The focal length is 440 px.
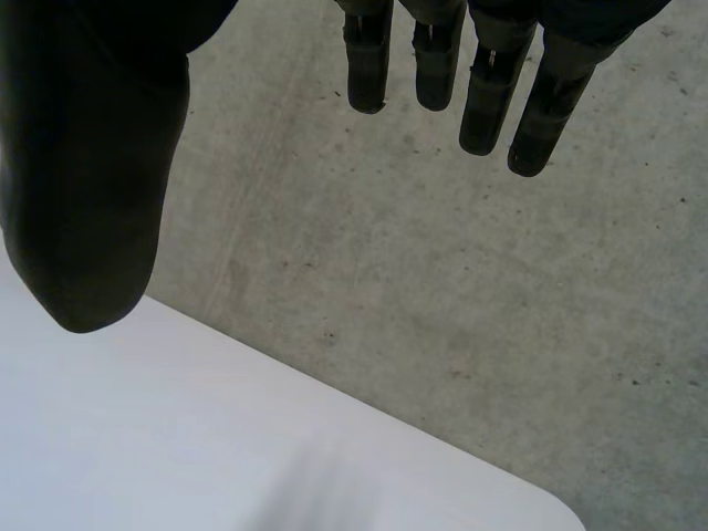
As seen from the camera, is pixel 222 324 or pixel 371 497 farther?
pixel 222 324

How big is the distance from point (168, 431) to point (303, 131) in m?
0.45

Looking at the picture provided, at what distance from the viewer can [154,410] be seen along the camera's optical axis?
495 mm

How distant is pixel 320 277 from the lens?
0.69 m

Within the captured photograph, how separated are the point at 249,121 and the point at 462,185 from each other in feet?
1.13

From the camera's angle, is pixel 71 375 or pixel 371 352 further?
pixel 371 352

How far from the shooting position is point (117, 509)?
1.226 feet

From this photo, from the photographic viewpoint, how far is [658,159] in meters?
0.56

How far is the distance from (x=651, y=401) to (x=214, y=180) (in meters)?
0.73

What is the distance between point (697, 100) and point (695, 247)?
0.19 meters

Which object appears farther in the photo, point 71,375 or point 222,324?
point 222,324

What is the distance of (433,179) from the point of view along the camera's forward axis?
640 millimetres

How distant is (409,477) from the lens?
0.57 m

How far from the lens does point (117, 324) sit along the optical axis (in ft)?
2.05

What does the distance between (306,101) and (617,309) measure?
1.775ft

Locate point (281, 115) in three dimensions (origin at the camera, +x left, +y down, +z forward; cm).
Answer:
(10.6, -22.6, 67.2)

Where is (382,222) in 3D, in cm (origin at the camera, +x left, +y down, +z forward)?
(-4.9, -5.9, 66.2)

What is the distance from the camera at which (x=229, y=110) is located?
0.69 metres

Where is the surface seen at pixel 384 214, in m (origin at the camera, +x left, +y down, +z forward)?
(-0.052, -0.072, 0.660)

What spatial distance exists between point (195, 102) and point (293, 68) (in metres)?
0.17

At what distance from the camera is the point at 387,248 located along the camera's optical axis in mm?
665
